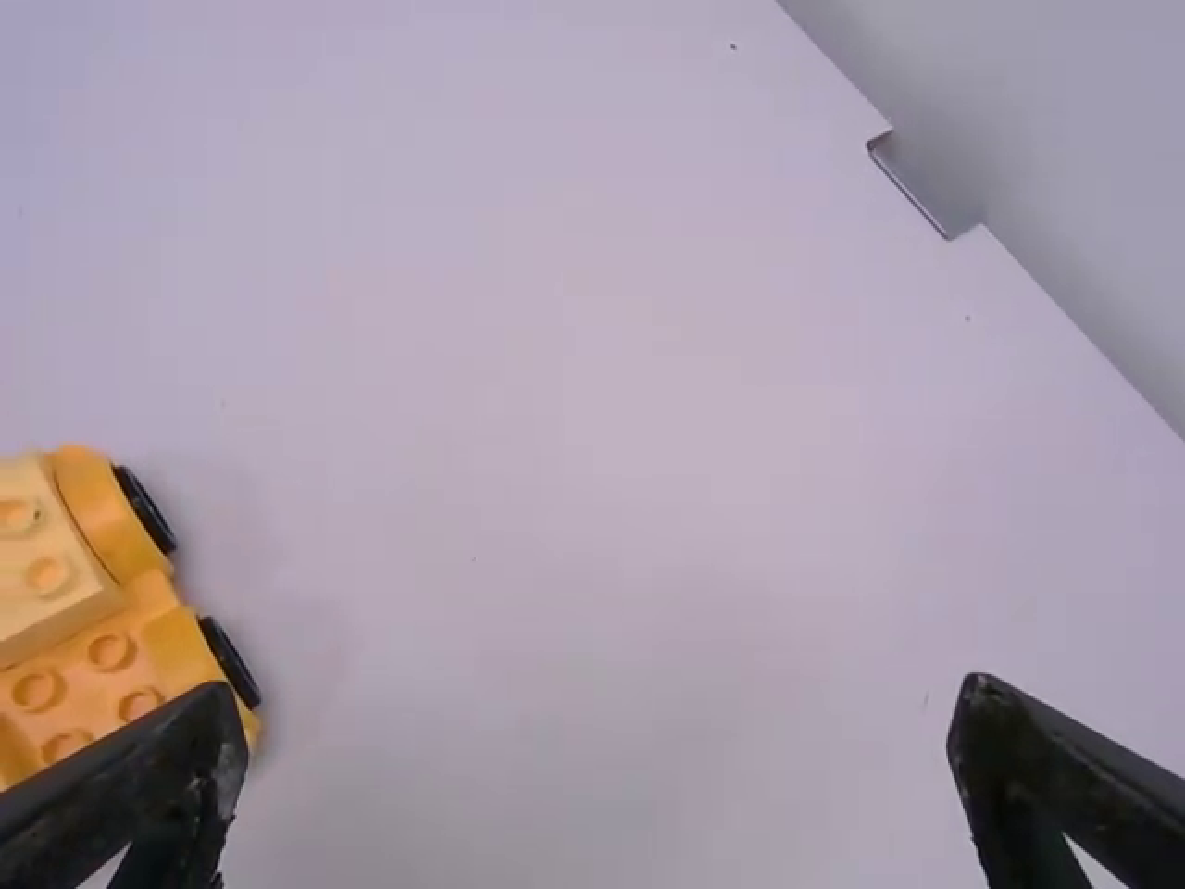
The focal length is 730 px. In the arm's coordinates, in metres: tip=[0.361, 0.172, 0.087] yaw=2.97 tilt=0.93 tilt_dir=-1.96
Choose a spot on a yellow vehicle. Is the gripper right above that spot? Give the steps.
Yellow vehicle: at (73, 604)
Spot straight below the gripper: (481, 762)
Gap right in the picture ≈ -0.098 m
Gap up in the picture ≈ 0.030 m
Picture right, in the arm's axes = (cos(yaw), sin(yaw)) = (cos(2.97), sin(2.97)) = (-0.985, 0.171)
Picture up, in the arm's axes = (-sin(yaw), cos(yaw)) = (-0.171, -0.985)
Move = gap right * picture right + gap up * picture up = -0.098 * (-0.985, 0.171) + 0.030 * (-0.171, -0.985) = (0.091, -0.046) m
New position = tip + move = (0.361, 0.172) + (0.091, -0.046) = (0.452, 0.126) m
Length of the move = sqrt(0.091^2 + (-0.046)^2) = 0.102 m
Lined up (within 0.02 m)? 0.102 >= 0.02, so no
